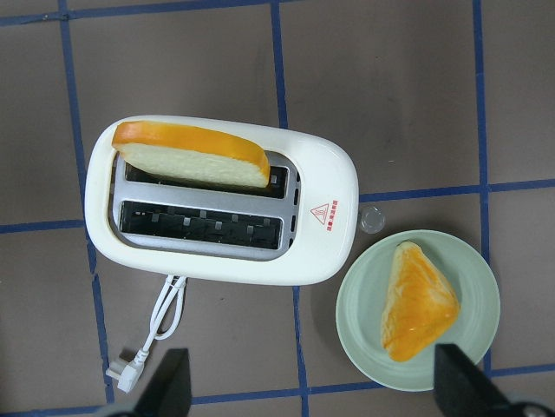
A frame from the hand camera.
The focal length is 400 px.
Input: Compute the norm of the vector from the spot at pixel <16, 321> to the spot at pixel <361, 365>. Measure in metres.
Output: The segment joining the spot at pixel <16, 321> and the spot at pixel <361, 365> has a length of 0.430 m.
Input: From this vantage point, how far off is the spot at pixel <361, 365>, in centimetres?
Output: The z-distance from the camera to the spot at pixel <361, 365> is 49.0 cm.
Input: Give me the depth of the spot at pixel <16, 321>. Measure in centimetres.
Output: The depth of the spot at pixel <16, 321> is 50.0 cm.
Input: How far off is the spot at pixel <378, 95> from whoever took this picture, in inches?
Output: The spot at pixel <378, 95> has a depth from the camera of 19.0 in.
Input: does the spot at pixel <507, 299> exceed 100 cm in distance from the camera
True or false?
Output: False
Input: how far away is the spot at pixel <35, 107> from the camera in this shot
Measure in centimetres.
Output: The z-distance from the camera to the spot at pixel <35, 107> is 47.4 cm.
